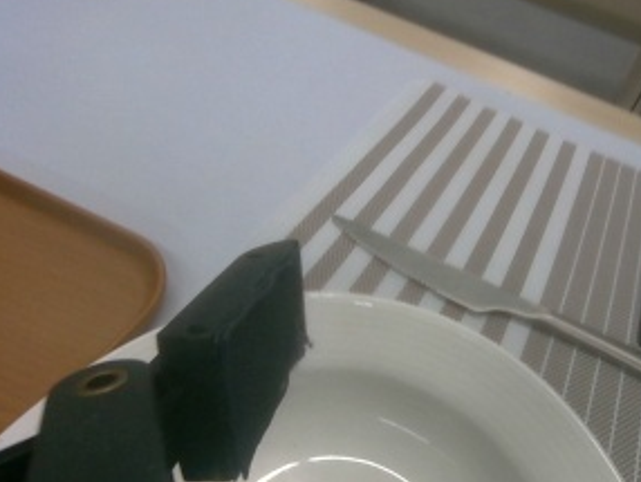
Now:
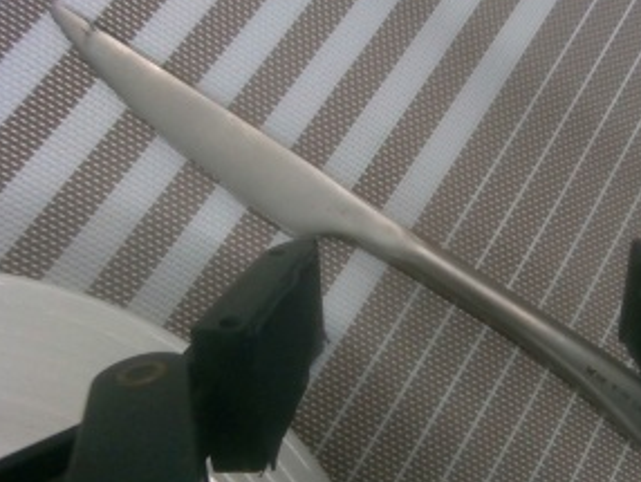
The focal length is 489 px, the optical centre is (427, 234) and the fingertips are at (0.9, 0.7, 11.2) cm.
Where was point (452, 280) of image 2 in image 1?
[572, 331]
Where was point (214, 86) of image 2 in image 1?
[415, 245]
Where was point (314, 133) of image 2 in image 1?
[471, 265]
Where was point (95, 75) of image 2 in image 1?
[355, 243]
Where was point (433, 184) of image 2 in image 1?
[543, 285]
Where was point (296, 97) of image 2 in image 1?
[458, 248]
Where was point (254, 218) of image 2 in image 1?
[451, 305]
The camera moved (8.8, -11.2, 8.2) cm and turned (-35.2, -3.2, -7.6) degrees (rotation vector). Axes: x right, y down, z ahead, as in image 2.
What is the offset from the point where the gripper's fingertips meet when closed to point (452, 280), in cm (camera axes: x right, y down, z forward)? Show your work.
Match in image 1: (572, 331)
Lens distortion: small
With the camera's turn undone = (572, 331) rotated by (35.2, 3.2, 7.6) degrees = (619, 39)
Disparity in y = 39 - 280 = -241 px
Pixels from centre = 39 - 234 = -195 px
Depth = (focal length · move down - pixels from centre · move ahead) / disparity = (489 · (-11.2) - (-195) · 8.2) / (-241) = (-5476.8 - (-1599)) / (-241) = -3877.8 / (-241) = 16.1 cm
Right of the camera = (x - centre x) · depth / focal length = (452 - 427) · 16.1 / 489 = 0.8 cm
Down from the camera = (y - centre y) · depth / focal length = (280 - 234) · 16.1 / 489 = 1.5 cm
From the fingertips = (right, down, depth) - fingertips = (0.8, 1.5, 16.1) - (0.9, 0.7, 11.2) = (-0.1, 0.8, 4.9) cm
Would closing now pinch that exact spot? no
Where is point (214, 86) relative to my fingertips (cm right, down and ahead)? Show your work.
Match in image 1: (415, 245)
Lens distortion: small
With the camera's turn undone = (415, 245) rotated by (35.2, 3.2, 7.6) degrees = (465, -94)
Disparity in x = 465 - 214 = 251 px
Pixels from centre = 465 - 427 = 38 px
Depth = (focal length · move right - pixels from centre · move ahead) / disparity = (489 · 8.8 - 38 · 8.2) / 251 = (4303.2 - 311.6) / 251 = 3991.6 / 251 = 15.9 cm
Right of the camera = (x - centre x) · depth / focal length = (214 - 427) · 15.9 / 489 = -6.9 cm
Down from the camera = (y - centre y) · depth / focal length = (86 - 234) · 15.9 / 489 = -4.8 cm
From the fingertips = (right, down, depth) - fingertips = (-6.9, -4.8, 15.9) - (0.9, 0.7, 11.2) = (-7.8, -5.5, 4.7) cm
Would closing now pinch that exact spot? no
